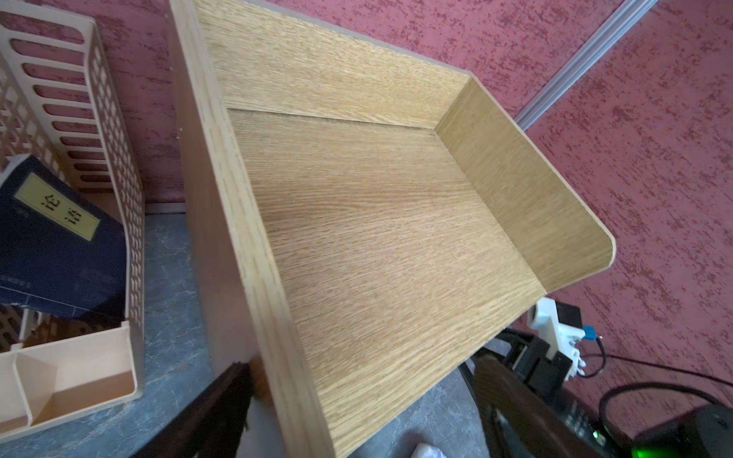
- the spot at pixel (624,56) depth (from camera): 536 millimetres
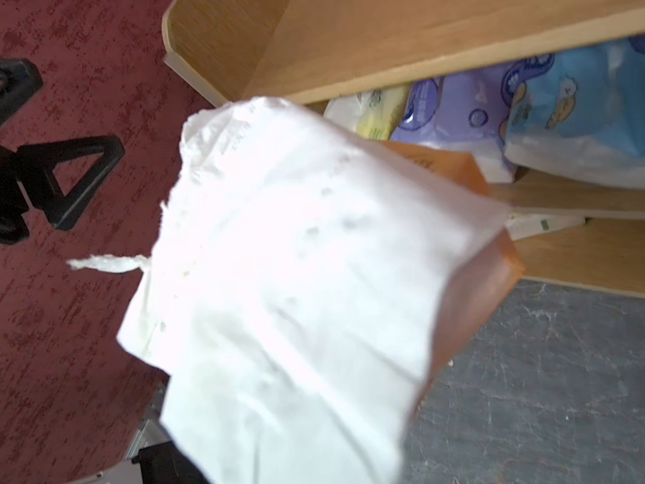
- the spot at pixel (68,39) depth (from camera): 649 millimetres
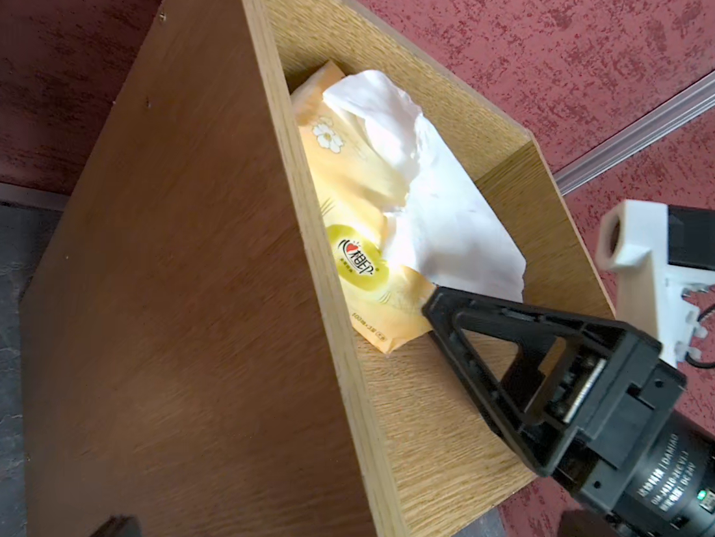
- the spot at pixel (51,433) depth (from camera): 312 millimetres
